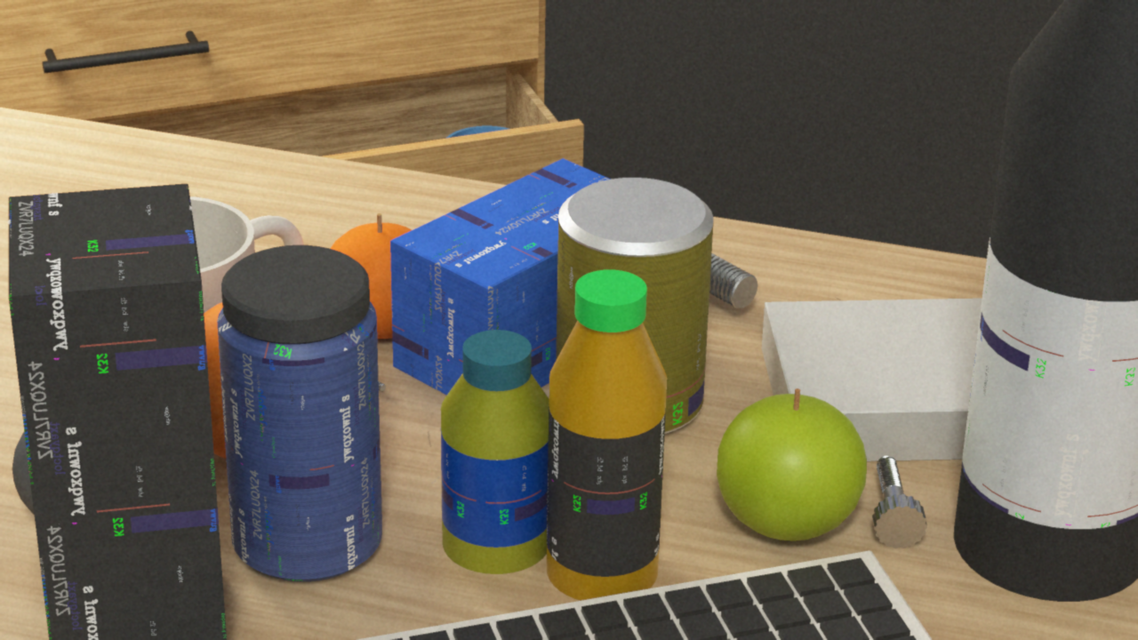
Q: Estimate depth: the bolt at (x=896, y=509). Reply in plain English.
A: The estimated depth of the bolt at (x=896, y=509) from the camera is 108.7 cm.
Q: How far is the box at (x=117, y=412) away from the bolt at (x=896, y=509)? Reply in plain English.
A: From the box at (x=117, y=412) to the bolt at (x=896, y=509) it is 36.3 cm.
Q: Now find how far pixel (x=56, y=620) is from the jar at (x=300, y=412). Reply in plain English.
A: The jar at (x=300, y=412) and pixel (x=56, y=620) sit about 13.3 cm from each other.
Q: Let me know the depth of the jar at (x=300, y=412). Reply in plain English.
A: Looking through the camera, the jar at (x=300, y=412) is about 101.5 cm away.
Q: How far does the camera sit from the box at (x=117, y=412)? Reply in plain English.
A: The box at (x=117, y=412) appears at a camera distance of 93.1 cm.
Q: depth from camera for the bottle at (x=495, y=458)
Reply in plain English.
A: The bottle at (x=495, y=458) is at a depth of 104.3 cm.
